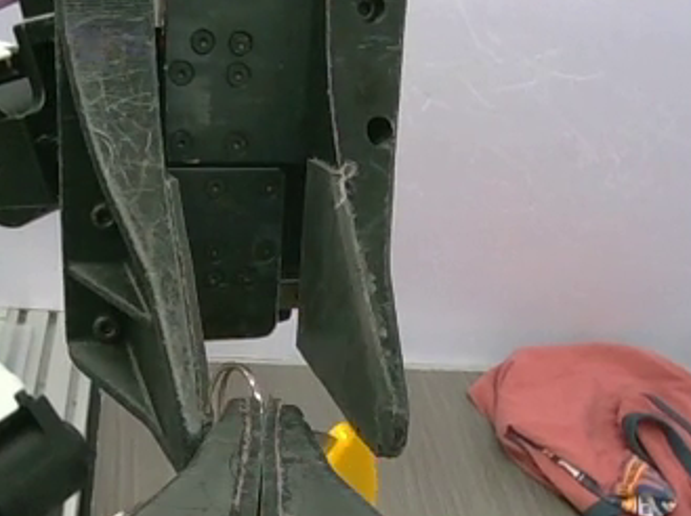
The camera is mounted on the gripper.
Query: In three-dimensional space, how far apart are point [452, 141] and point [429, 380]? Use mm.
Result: 237 mm
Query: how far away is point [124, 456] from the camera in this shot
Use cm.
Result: 67.4 cm
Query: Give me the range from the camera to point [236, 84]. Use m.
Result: 0.215 m
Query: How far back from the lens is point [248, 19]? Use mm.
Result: 212 mm
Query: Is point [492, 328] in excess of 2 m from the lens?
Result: no
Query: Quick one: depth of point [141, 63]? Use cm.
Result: 19.2 cm
